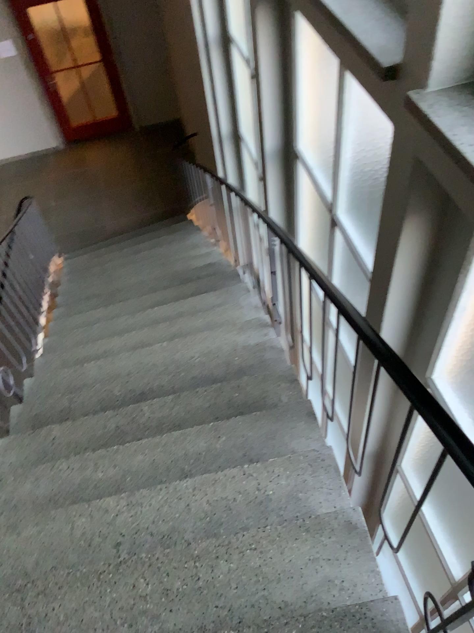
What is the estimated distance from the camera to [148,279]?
4.68 meters

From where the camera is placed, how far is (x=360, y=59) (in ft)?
5.15

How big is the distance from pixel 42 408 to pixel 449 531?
2.19m

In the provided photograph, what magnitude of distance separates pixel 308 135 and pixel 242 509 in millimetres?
2054

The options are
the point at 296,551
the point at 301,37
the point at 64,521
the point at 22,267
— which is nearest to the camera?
the point at 296,551

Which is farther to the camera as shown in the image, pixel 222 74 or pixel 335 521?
pixel 222 74

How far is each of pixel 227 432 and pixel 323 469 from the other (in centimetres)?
54

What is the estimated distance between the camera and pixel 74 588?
5.80 ft

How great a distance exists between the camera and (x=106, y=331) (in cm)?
382

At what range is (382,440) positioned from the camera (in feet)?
8.30

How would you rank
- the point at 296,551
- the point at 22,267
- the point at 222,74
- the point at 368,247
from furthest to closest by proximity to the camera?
the point at 222,74
the point at 22,267
the point at 368,247
the point at 296,551

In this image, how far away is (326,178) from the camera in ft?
9.42

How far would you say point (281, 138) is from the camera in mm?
3166

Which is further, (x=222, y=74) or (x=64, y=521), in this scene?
(x=222, y=74)

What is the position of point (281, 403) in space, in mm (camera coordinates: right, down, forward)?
(226, 460, 2594)

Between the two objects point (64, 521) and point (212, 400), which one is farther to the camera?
point (212, 400)

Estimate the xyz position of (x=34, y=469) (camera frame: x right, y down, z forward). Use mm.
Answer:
(-939, 744, 2443)

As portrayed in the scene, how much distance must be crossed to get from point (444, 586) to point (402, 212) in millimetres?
2008

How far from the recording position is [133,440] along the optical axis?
2561 mm

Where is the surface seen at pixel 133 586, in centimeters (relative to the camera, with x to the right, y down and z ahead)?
(-34, 92, 175)

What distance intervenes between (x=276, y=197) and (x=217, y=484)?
2.11 metres

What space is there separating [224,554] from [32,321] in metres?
2.51

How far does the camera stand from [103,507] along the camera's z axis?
2119mm
